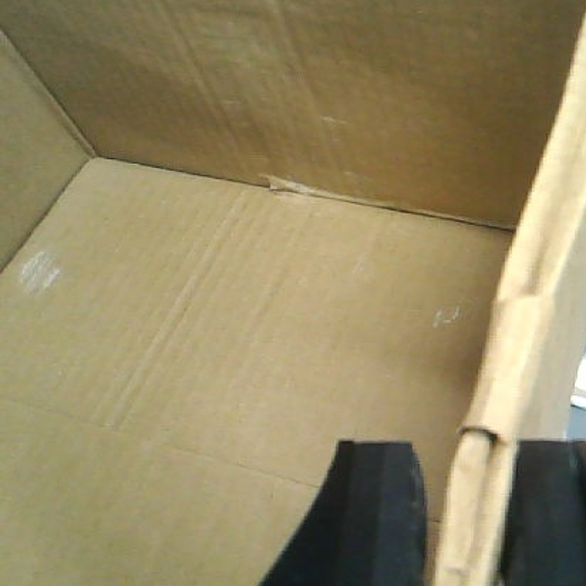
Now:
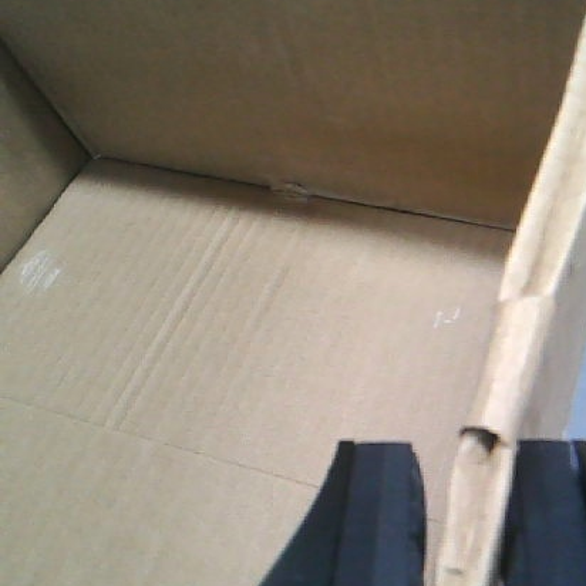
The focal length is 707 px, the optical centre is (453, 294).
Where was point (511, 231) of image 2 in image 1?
[510, 231]
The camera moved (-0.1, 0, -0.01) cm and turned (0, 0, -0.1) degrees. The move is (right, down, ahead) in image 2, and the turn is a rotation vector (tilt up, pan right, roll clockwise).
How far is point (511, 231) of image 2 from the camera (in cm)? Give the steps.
Match in image 1: (510, 231)
Lens distortion: small
Without the rotation = (510, 231) rotated by (0, 0, 0.1) degrees = (510, 231)
Parallax in x = 510 - 511 = -1 px, too small to triangulate
Depth ≈ 37.5 cm
